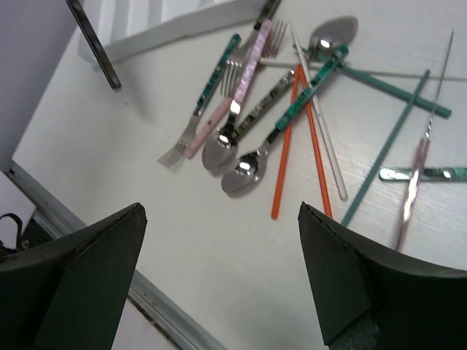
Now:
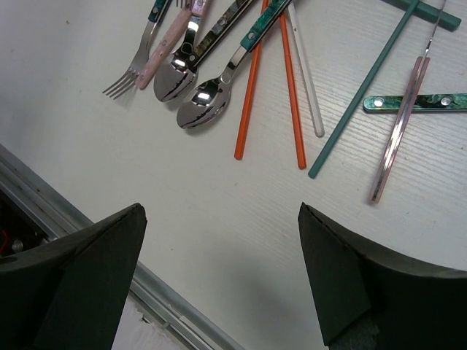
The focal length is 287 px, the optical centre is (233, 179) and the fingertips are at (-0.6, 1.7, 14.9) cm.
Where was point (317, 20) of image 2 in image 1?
[336, 107]
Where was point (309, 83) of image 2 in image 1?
[333, 157]
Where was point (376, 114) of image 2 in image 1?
[390, 183]
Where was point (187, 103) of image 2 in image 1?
[230, 171]
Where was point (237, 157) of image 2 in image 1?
[273, 217]
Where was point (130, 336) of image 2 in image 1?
out of view
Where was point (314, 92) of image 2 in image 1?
[337, 164]
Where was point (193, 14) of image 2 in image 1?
[235, 101]
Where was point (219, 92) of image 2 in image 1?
[256, 163]
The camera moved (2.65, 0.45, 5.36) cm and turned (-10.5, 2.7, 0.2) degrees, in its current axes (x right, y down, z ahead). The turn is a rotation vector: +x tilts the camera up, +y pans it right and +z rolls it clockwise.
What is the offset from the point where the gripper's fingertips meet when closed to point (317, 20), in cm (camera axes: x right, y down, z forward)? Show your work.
Match in image 1: (336, 107)
Lens distortion: small, but the parallax is too slight for a reliable depth
Depth by eye ≈ 25.9 cm
Right of the camera ≈ 7.6 cm
Down from the camera ≈ -14.6 cm
From the fingertips = (right, down, depth) − fingertips = (7.6, -14.6, 25.9) − (-0.6, 1.7, 14.9) = (8.2, -16.3, 11.0) cm
Between the fingers? no
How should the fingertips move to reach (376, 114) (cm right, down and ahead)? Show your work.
Match in image 1: (390, 183)
Lens distortion: small
With the camera's turn undone = (390, 183) rotated by (10.5, -2.7, -0.2) degrees = (375, 130)
Parallax in y = 130 − 114 = 16 px
Pixels from centre = 130 − 179 = -49 px
Depth = (focal length × move down − pixels from centre × move ahead) / parallax = (287 × 0.45 − (-49) × 5.36) / 16 = (129.15 − (-262.64)) / 16 = 391.79 / 16 = 24.5 cm
Right of the camera = (x − centre x) × depth / focal length = (376 − 233) × 24.5 / 287 = 12.2 cm
Down from the camera = (y − centre y) × depth / focal length = (114 − 179) × 24.5 / 287 = -5.5 cm
From the fingertips = (right, down, depth) − fingertips = (12.2, -5.5, 24.5) − (-0.6, 1.7, 14.9) = (12.8, -7.2, 9.6) cm
Between the fingers? no
